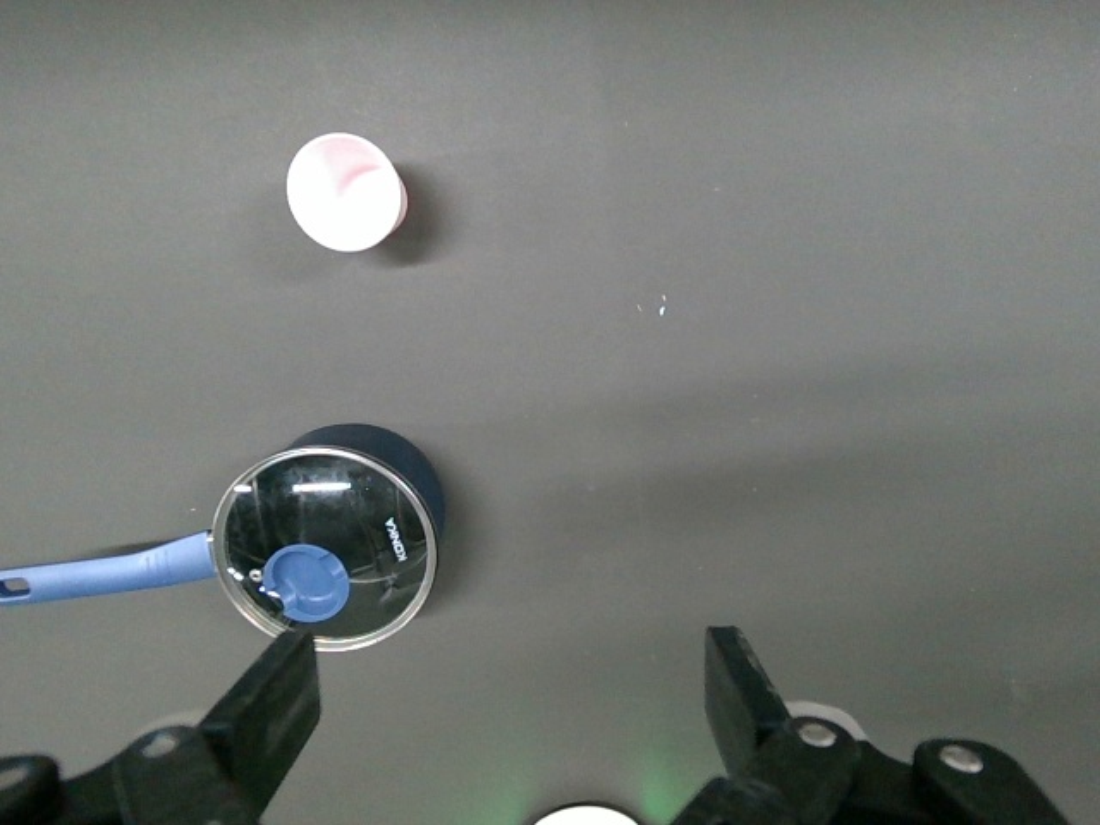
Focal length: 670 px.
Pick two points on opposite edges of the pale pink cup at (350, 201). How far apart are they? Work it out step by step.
True size ~ 8.0 cm
Edges: (307, 143), (381, 242)
Apparent size = sqrt((381 - 307)**2 + (242 - 143)**2) = 124 px
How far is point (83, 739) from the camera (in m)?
0.646
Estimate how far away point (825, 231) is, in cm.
54.1
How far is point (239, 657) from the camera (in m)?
0.625
